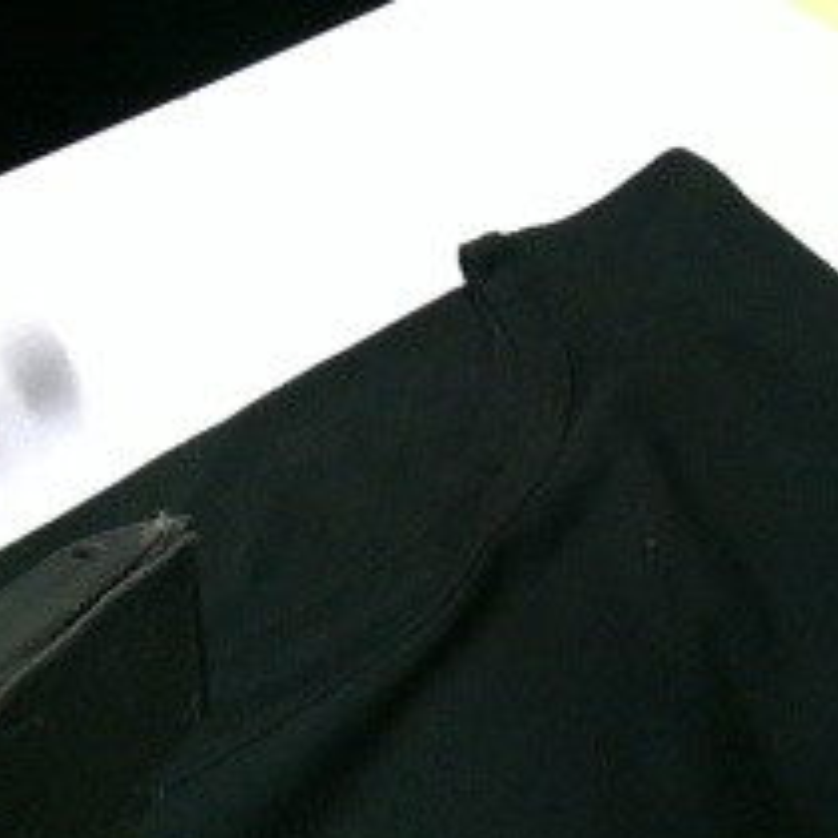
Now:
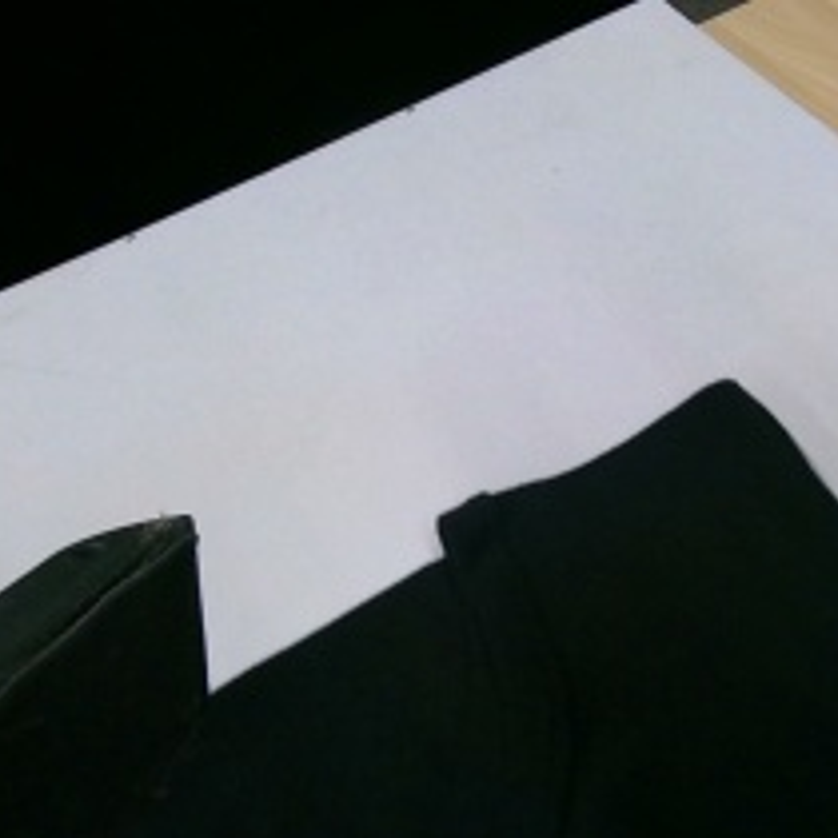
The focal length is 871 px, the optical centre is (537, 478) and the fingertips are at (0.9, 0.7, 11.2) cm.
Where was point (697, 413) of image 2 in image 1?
[662, 175]
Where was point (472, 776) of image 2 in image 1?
[494, 414]
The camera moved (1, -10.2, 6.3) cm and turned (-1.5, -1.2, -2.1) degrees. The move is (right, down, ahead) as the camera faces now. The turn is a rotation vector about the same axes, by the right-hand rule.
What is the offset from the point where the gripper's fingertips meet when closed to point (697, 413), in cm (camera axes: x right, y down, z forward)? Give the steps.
In image 1: (662, 175)
Lens distortion: small
Without the rotation = (662, 175) rotated by (1.5, 1.2, 2.1) degrees = (694, 153)
Disparity in y = 153 - 413 = -260 px
Pixels from centre = 153 - 478 = -325 px
Depth = (focal length × move down - pixels from centre × move ahead) / disparity = (871 × (-10.2) - (-325) × 6.3) / (-260) = (-8884.2 - (-2047.5)) / (-260) = -6836.7 / (-260) = 26.3 cm
Right of the camera = (x - centre x) × depth / focal length = (697 - 537) × 26.3 / 871 = 4.8 cm
Down from the camera = (y - centre y) × depth / focal length = (413 - 478) × 26.3 / 871 = -2.0 cm
From the fingertips = (right, down, depth) - fingertips = (4.8, -2.0, 26.3) - (0.9, 0.7, 11.2) = (3.9, -2.7, 15.1) cm
Between the fingers? no
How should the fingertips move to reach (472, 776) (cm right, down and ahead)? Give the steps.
In image 1: (494, 414)
Lens distortion: small
Without the rotation = (494, 414) rotated by (1.5, 1.2, 2.1) degrees = (515, 390)
Disparity in y = 390 - 776 = -386 px
Pixels from centre = 390 - 478 = -88 px
Depth = (focal length × move down - pixels from centre × move ahead) / disparity = (871 × (-10.2) - (-88) × 6.3) / (-386) = (-8884.2 - (-554.4)) / (-386) = -8329.8 / (-386) = 21.6 cm
Right of the camera = (x - centre x) × depth / focal length = (472 - 537) × 21.6 / 871 = -1.6 cm
Down from the camera = (y - centre y) × depth / focal length = (776 - 478) × 21.6 / 871 = 7.4 cm
From the fingertips = (right, down, depth) - fingertips = (-1.6, 7.4, 21.6) - (0.9, 0.7, 11.2) = (-2.5, 6.7, 10.4) cm
Between the fingers? no
